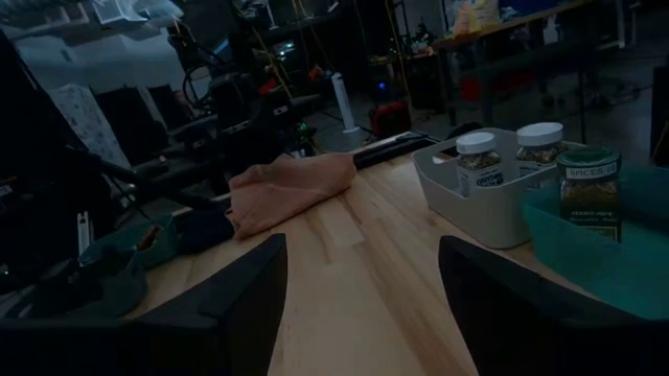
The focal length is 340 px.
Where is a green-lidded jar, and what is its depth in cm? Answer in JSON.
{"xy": [589, 165], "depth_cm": 27.1}
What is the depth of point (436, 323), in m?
0.307
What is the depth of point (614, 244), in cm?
24.5
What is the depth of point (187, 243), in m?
0.617
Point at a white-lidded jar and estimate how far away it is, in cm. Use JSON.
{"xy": [479, 160], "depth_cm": 39.8}
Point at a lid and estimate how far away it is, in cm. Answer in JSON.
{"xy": [541, 134], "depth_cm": 35.8}
